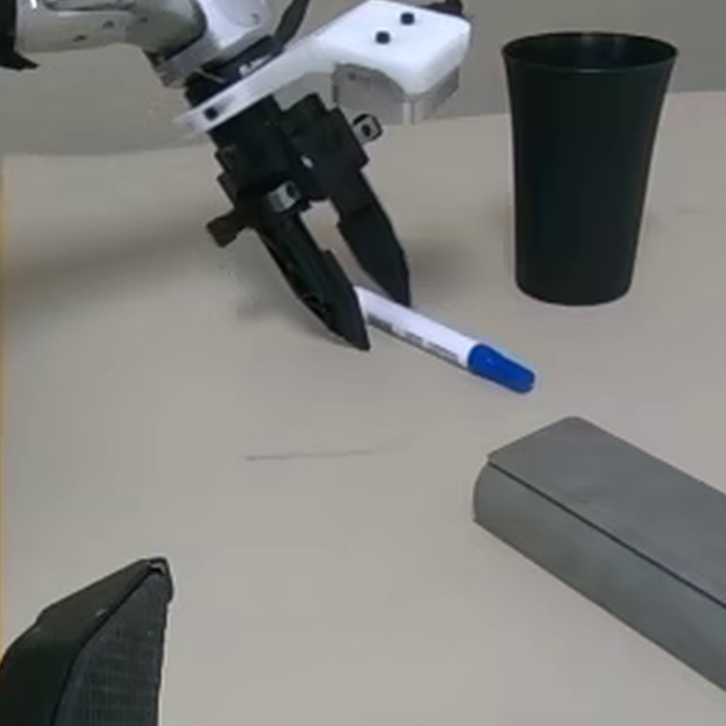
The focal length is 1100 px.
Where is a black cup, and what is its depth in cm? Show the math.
Pixel: (585, 93)
Endpoints: (589, 34), (589, 301)
Size in pixels = 301 - 34 = 267 px
Real size: about 13.1 cm
Distance from the camera = focal length * real size / size in pixels = 1100 * 13.1 / 267 = 54.0 cm
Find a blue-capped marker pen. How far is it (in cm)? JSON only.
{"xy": [404, 324], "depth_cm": 53.4}
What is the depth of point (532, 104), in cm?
51.6
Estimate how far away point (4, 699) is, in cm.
9.4
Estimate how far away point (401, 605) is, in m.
0.372
